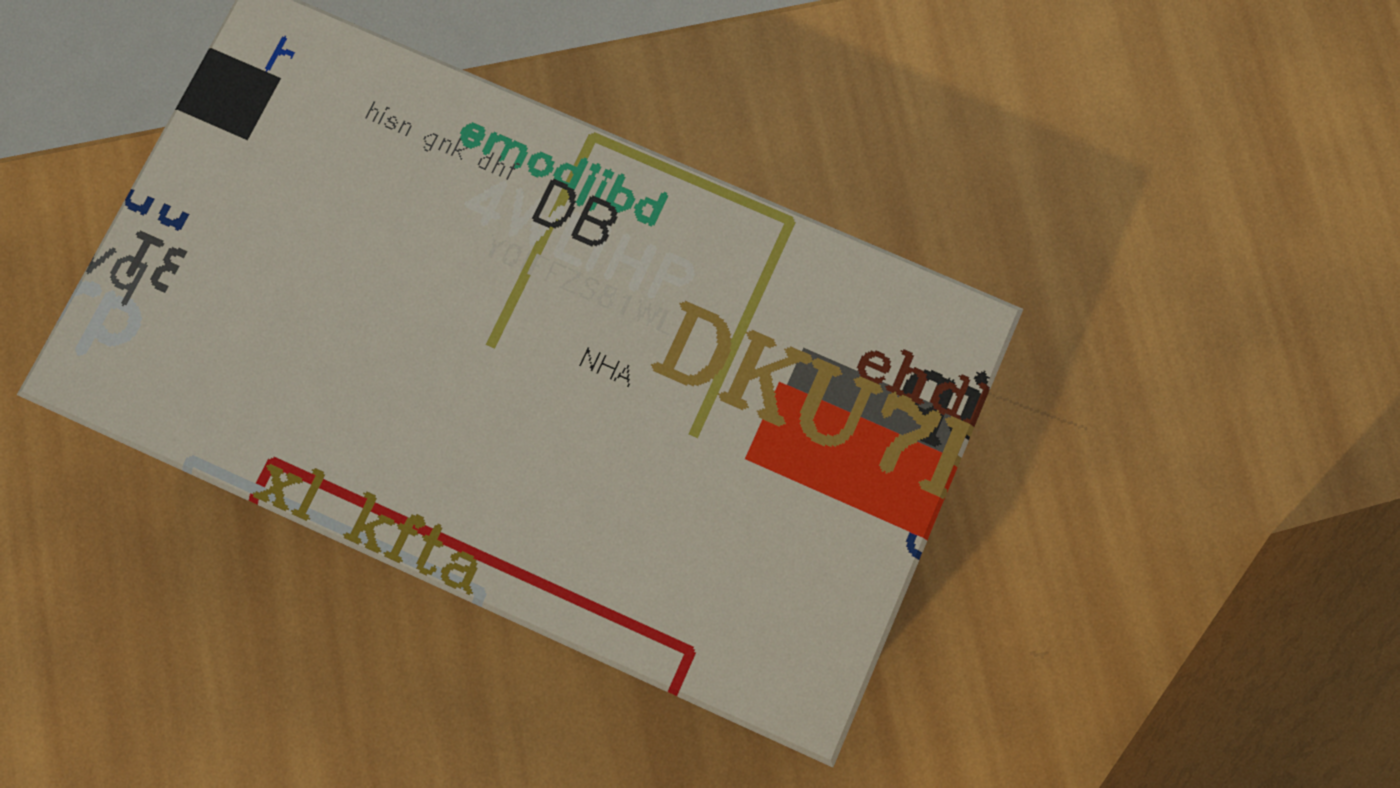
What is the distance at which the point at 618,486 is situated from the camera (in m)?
0.206

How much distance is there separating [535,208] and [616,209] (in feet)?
0.039

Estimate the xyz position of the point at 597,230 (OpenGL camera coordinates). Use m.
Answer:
(-0.015, 0.024, -0.213)

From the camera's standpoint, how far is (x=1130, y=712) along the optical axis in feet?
0.882

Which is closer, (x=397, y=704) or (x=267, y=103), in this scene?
(x=267, y=103)

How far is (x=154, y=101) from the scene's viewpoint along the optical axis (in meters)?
0.965

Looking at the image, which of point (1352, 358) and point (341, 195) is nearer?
point (341, 195)

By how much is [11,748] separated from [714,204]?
166mm

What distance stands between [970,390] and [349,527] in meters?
0.090

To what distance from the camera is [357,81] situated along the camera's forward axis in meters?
0.218

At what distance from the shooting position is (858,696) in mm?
200

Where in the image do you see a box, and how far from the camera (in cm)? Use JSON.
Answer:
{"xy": [532, 366], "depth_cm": 20.9}

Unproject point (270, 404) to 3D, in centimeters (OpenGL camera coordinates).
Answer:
(-6.1, -0.1, -20.8)

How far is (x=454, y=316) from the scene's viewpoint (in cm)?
21.1

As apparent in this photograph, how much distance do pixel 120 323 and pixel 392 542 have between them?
51 millimetres

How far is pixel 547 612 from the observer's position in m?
0.202

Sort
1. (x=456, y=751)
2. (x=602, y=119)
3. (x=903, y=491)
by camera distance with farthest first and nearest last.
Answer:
(x=602, y=119)
(x=456, y=751)
(x=903, y=491)

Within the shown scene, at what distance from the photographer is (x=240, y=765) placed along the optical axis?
0.266 m
